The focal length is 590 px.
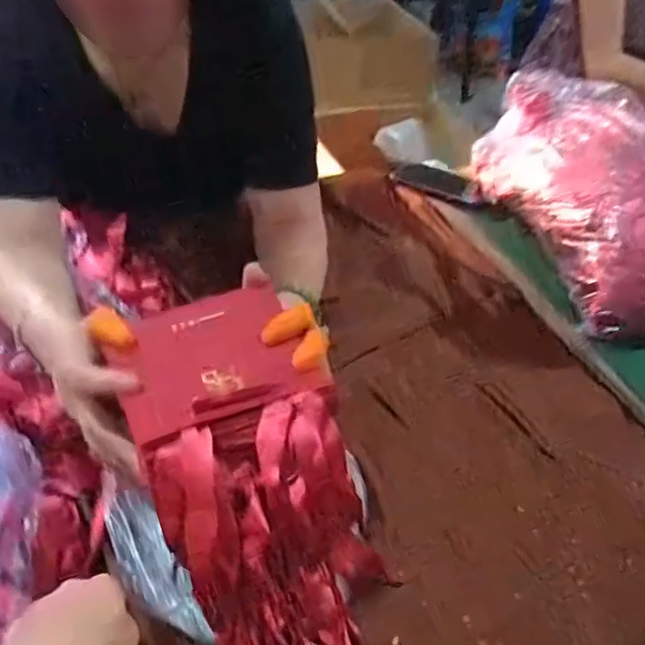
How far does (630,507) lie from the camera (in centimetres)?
53.9

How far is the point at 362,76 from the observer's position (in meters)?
1.653

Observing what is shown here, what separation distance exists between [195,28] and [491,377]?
0.523 metres

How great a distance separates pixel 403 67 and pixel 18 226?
1.241 meters

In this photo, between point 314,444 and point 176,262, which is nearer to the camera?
point 314,444

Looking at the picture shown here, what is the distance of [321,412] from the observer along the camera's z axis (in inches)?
15.89

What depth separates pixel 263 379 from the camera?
442 mm

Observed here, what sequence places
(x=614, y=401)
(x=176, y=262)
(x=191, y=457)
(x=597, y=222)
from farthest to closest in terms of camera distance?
(x=176, y=262), (x=597, y=222), (x=614, y=401), (x=191, y=457)

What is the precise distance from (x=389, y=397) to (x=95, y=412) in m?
0.303

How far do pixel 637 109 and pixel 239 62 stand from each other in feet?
1.701

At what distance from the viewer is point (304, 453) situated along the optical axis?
0.389m

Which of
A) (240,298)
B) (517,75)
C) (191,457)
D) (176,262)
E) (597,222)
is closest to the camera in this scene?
(191,457)

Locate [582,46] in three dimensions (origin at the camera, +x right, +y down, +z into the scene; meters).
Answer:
(0.511, -0.530, 1.202)

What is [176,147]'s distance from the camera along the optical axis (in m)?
0.782

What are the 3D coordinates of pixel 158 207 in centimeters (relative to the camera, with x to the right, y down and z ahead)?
(-21.1, -14.4, 80.5)

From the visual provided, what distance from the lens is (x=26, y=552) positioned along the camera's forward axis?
41.4 cm

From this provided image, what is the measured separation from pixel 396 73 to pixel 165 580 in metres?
1.516

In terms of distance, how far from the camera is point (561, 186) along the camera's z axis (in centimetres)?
78.9

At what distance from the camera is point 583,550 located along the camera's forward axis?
49.7cm

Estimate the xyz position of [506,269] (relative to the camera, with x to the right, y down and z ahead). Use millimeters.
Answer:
(249, -68, 794)

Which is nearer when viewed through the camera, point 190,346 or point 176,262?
point 190,346

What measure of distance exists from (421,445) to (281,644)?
25.3 centimetres

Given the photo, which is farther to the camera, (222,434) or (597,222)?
(597,222)
